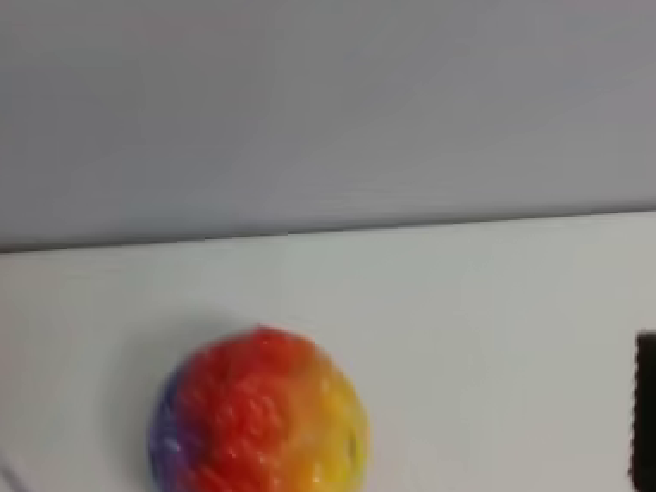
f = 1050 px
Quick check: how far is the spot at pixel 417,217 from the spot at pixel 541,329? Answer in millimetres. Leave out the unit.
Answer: 70
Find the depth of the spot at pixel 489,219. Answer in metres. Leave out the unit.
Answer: 0.452
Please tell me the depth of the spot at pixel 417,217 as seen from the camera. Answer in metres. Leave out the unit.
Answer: 0.446
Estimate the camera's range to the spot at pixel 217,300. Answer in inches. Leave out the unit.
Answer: 16.3
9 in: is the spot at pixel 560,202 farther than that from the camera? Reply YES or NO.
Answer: YES
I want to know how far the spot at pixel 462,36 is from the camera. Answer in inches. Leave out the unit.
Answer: 13.6
